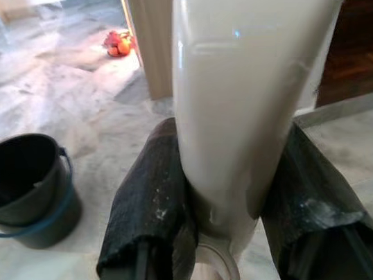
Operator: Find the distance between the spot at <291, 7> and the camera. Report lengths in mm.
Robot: The depth is 61 mm.
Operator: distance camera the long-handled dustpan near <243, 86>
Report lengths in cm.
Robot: About 7.0 cm from the camera.
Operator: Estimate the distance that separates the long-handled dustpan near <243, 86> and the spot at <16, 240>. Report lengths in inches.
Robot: Somewhere around 43.8 in.
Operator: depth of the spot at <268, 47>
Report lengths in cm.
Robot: Depth: 6.5 cm.
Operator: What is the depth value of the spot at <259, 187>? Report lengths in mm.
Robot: The spot at <259, 187> sits about 61 mm away.
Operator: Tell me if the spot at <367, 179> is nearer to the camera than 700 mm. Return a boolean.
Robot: False
